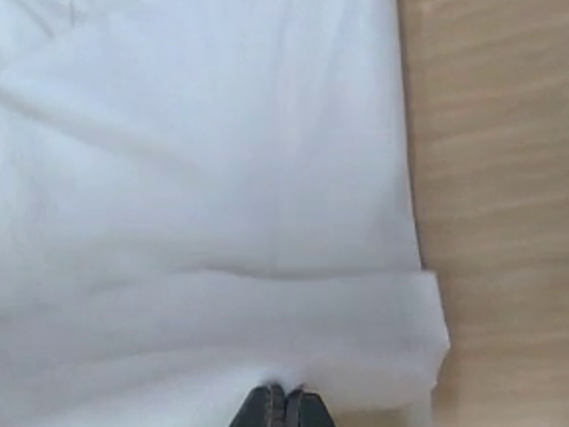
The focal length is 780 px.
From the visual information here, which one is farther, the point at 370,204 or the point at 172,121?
the point at 172,121

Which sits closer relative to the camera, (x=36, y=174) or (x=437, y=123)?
(x=437, y=123)

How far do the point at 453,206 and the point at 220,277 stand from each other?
10.9 centimetres

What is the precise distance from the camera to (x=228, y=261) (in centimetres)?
35.7

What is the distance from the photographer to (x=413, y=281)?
0.316 meters

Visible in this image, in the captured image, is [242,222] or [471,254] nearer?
[471,254]

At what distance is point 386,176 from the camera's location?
1.090 feet

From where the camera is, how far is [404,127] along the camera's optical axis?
332 mm

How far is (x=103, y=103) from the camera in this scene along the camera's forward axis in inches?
15.35

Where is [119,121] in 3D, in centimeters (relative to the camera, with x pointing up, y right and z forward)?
(4.3, -8.0, 38.6)

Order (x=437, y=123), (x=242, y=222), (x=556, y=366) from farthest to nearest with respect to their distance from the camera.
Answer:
(x=242, y=222) > (x=437, y=123) > (x=556, y=366)

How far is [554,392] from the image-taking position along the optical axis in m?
0.298

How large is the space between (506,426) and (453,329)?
0.147 feet

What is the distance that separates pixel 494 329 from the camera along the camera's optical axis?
12.19 inches

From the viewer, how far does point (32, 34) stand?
0.410 m

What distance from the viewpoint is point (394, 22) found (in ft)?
1.108

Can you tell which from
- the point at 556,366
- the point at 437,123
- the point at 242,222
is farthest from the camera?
the point at 242,222

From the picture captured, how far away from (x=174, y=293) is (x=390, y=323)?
0.106m

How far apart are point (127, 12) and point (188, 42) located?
3.8 cm

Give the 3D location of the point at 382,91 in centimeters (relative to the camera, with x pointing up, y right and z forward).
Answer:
(5.0, 4.1, 33.5)

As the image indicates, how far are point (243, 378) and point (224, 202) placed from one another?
216mm

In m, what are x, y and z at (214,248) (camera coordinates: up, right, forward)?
(-0.017, -0.032, 0.361)

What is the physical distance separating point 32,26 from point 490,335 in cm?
27.5
